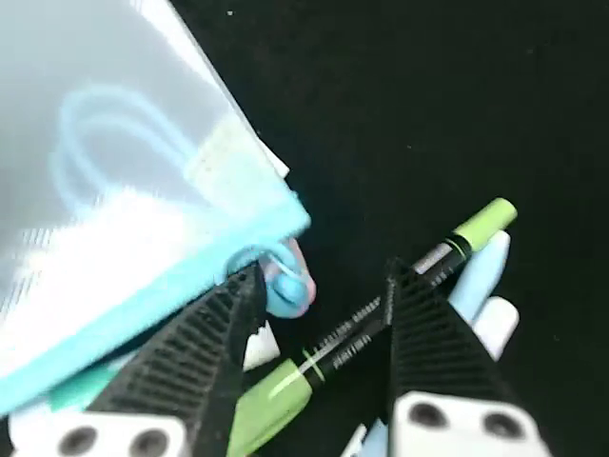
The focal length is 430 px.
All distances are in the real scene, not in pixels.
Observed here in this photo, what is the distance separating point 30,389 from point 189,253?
61 millimetres

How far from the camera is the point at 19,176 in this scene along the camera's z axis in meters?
0.151

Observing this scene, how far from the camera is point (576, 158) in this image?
0.175m

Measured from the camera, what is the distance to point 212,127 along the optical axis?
0.157 m

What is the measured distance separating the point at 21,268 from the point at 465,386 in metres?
0.142

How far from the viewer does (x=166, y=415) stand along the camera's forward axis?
8.1cm

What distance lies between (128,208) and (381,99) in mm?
104

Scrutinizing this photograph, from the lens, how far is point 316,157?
0.165m

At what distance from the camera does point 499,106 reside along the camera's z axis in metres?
0.174

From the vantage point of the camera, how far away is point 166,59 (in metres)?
0.160

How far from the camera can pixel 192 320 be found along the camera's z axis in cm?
10.6

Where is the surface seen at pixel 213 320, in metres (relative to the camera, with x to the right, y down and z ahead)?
(-0.021, 0.024, 0.107)

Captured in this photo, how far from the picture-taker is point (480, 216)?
162mm

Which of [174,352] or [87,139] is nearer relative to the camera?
[174,352]

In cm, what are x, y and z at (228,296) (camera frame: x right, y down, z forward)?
(-1.9, 1.9, 11.6)

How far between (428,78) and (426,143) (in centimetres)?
2.6

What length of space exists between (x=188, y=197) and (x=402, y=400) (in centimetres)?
10.3

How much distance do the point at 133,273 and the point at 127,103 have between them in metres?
0.062

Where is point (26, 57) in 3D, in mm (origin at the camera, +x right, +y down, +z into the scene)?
(-98, -60, 156)

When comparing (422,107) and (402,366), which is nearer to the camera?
(402,366)

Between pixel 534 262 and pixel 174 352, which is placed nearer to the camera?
pixel 174 352
